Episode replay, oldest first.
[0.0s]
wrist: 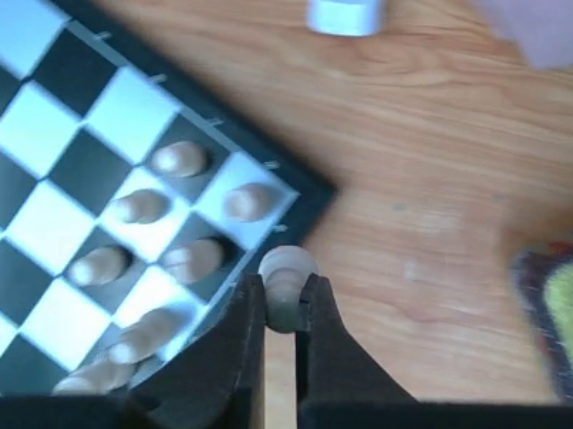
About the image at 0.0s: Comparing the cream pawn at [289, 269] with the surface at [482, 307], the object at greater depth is the surface at [482, 307].
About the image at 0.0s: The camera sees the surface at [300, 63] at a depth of 280mm.
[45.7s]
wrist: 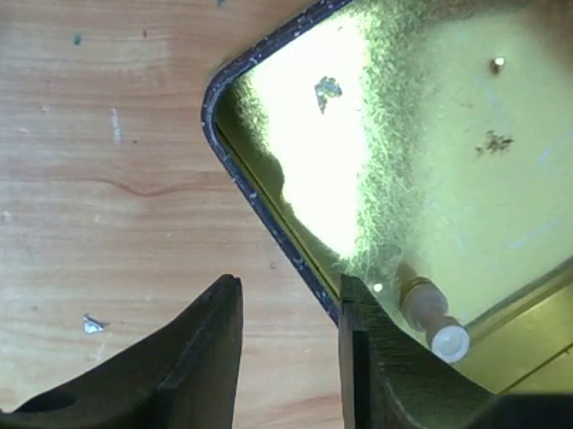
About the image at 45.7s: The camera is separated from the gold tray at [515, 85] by 210mm.
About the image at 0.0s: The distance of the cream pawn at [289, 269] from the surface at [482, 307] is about 163mm.
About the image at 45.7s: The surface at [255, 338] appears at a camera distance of 229mm.
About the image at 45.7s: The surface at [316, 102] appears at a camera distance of 204mm.
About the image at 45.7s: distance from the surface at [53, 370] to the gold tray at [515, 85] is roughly 192mm
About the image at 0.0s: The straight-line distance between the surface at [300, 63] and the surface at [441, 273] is 117mm.
